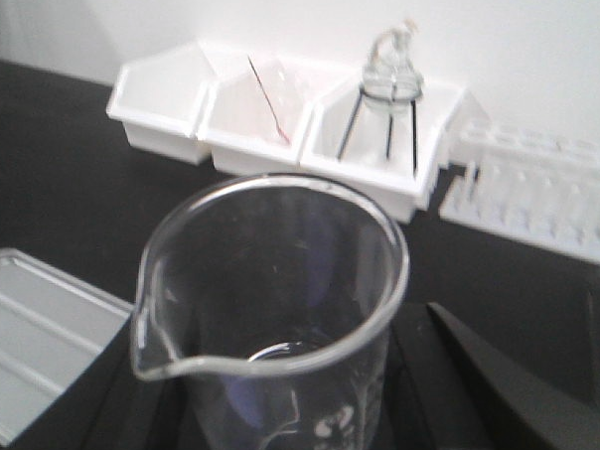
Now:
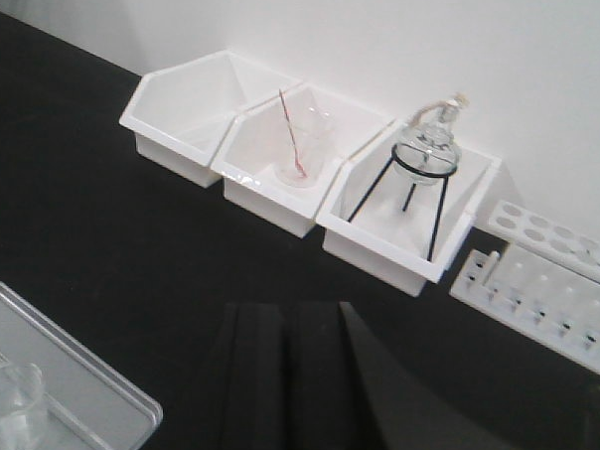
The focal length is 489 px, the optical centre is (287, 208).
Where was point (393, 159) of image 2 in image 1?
[362, 93]
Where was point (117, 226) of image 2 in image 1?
[117, 201]
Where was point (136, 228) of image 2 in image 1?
[135, 200]
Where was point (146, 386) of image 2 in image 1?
hidden
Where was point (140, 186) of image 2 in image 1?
[134, 168]
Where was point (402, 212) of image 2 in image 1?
[386, 158]
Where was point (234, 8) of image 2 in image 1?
[199, 2]
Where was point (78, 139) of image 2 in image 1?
[72, 141]
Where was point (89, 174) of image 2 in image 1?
[86, 165]
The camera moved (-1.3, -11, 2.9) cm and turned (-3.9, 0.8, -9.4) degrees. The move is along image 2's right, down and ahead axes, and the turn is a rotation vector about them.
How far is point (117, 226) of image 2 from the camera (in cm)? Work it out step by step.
In image 1: (117, 201)
Lens distortion: small
Without the rotation = (117, 201) rotated by (3.9, -0.8, 9.4) degrees = (115, 139)
Disparity in y = 139 − 226 = -87 px
Pixels from centre = 139 − 208 = -69 px
Depth = (focal length × move down − pixels from centre × move ahead) / disparity = (489 × (-11) − (-69) × 2.9) / (-87) = (-5379 − (-200.1)) / (-87) = -5178.9 / (-87) = 59.5 cm
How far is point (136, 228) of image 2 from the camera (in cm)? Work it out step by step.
In image 1: (135, 200)
Lens distortion: small
Without the rotation = (135, 200) rotated by (3.9, -0.8, 9.4) degrees = (133, 141)
Disparity in y = 141 − 228 = -87 px
Pixels from centre = 141 − 208 = -67 px
Depth = (focal length × move down − pixels from centre × move ahead) / disparity = (489 × (-11) − (-67) × 2.9) / (-87) = (-5379 − (-194.3)) / (-87) = -5184.7 / (-87) = 59.6 cm
